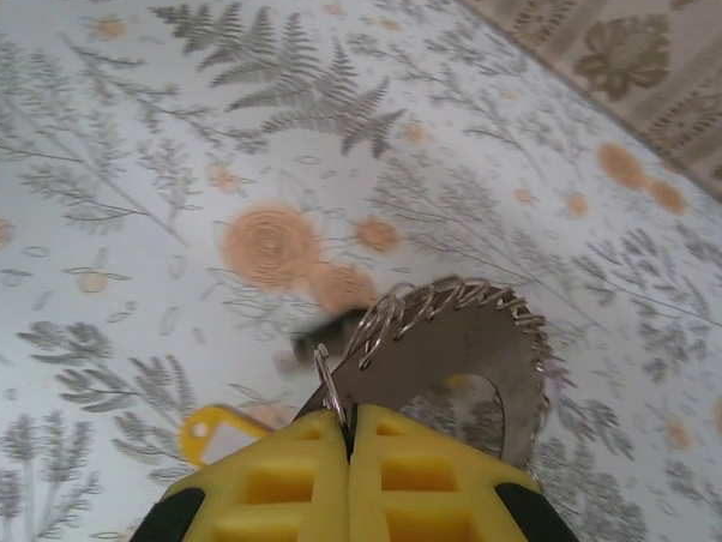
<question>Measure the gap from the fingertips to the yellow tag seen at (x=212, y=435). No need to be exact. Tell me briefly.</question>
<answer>About 106 mm.</answer>
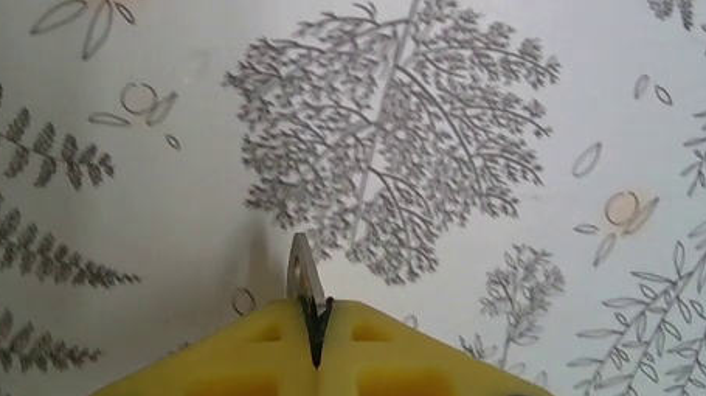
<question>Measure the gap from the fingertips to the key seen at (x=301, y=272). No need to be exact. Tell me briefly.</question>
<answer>About 18 mm.</answer>
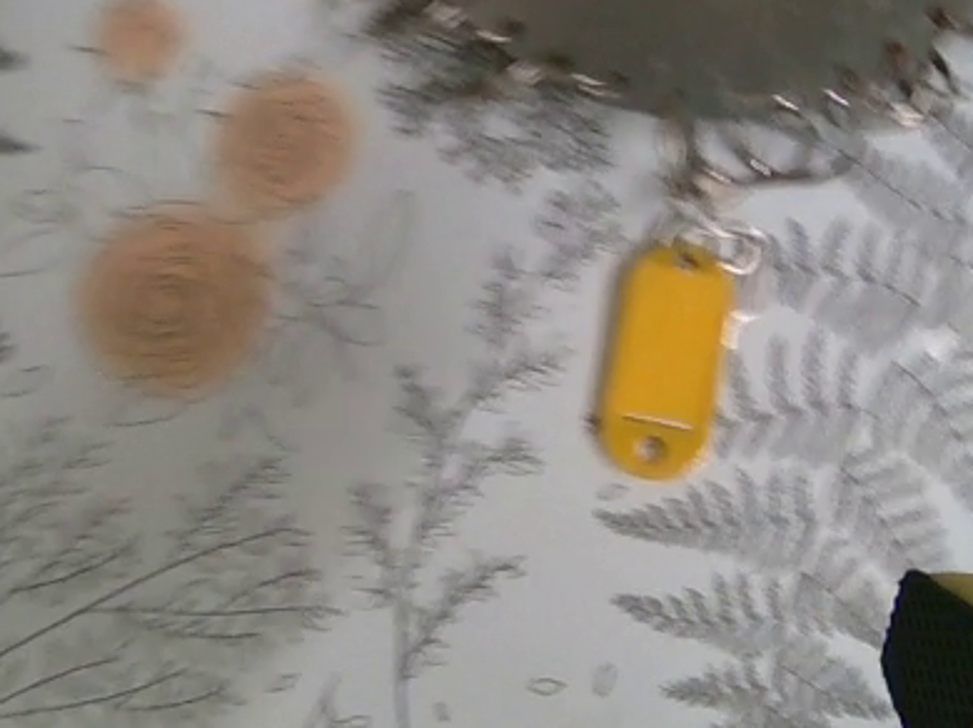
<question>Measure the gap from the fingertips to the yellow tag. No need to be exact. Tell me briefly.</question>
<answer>About 120 mm.</answer>
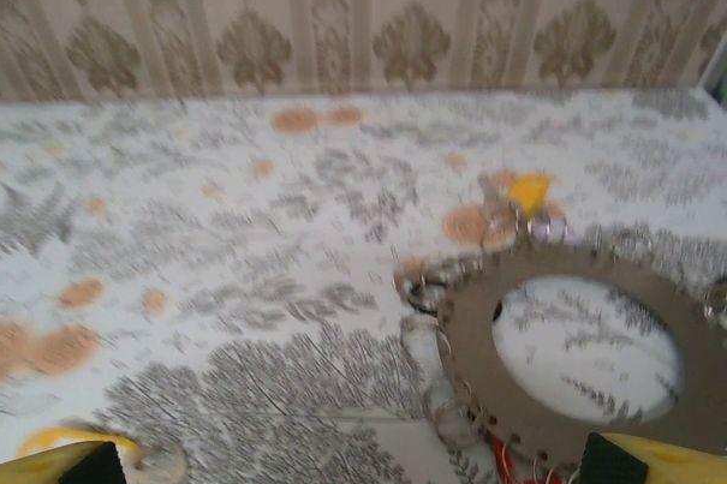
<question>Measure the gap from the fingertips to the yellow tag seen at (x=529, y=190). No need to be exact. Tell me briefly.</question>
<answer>About 260 mm.</answer>
